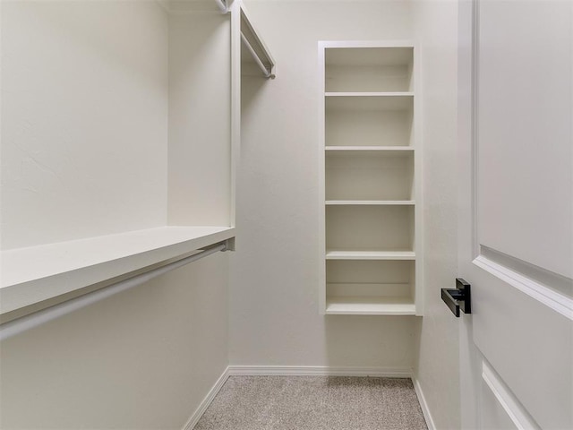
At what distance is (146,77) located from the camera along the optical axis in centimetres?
117

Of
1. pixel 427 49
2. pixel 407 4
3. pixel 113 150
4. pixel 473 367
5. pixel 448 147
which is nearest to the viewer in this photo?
pixel 473 367

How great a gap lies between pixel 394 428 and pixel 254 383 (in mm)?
823

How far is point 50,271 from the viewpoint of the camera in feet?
1.74

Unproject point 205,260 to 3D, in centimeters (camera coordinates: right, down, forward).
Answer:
(-43, 24, 166)

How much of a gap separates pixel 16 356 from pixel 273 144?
5.21 feet

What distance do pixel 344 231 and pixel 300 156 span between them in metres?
0.56

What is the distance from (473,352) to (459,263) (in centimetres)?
19

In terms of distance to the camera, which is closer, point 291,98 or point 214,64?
point 214,64

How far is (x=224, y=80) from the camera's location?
1.26 metres

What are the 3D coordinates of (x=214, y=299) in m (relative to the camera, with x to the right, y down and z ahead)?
(-0.42, 0.49, 1.78)

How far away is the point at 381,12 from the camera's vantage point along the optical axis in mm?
1909

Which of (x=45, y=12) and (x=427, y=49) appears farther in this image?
(x=427, y=49)

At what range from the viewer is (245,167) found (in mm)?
2004

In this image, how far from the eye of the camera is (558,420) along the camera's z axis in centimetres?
37

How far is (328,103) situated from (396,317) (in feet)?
4.57

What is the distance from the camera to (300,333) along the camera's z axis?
1994 millimetres

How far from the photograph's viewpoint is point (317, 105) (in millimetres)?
1900

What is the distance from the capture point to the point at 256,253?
6.58ft

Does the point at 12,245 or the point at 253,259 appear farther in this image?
the point at 253,259

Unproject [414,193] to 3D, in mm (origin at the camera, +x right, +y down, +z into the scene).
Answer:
(718, -118, 1739)

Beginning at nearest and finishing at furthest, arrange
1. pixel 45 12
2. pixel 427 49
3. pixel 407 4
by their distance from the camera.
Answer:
pixel 45 12 < pixel 427 49 < pixel 407 4

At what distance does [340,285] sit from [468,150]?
1.46m
